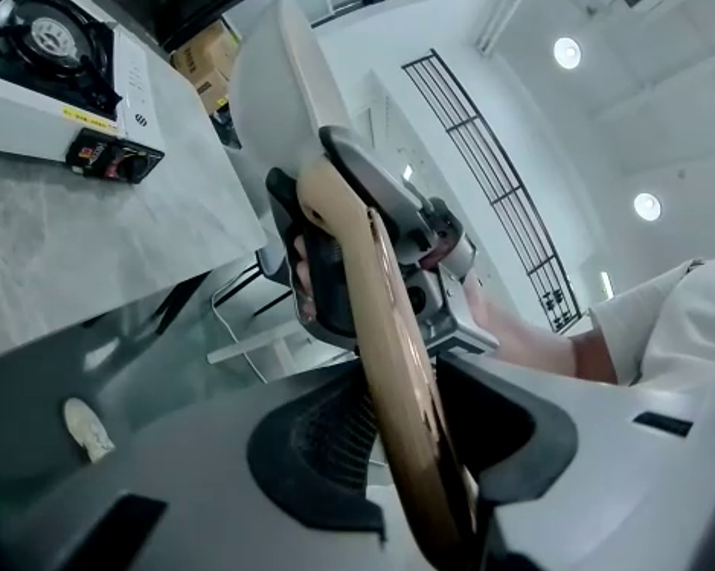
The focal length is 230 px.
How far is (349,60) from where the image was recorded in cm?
208.3

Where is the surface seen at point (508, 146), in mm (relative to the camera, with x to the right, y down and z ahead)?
(2280, -2137, 2648)

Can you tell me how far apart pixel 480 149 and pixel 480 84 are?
114.2 centimetres

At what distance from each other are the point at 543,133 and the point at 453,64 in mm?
1911

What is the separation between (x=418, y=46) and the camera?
211.2 centimetres

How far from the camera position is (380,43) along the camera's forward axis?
75.50 inches

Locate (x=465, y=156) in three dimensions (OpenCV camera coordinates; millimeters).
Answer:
(1559, -1925, 2811)

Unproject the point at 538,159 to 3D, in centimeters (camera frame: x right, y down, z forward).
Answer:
(288.6, -201.8, 262.2)

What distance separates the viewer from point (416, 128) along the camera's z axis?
2734 millimetres

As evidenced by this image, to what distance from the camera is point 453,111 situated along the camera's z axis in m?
2.605

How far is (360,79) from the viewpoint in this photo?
2.529 metres

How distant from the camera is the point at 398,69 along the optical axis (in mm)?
2447

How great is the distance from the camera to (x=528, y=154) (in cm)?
263.6

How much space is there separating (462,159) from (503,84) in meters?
1.625

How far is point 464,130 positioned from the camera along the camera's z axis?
8.785 ft
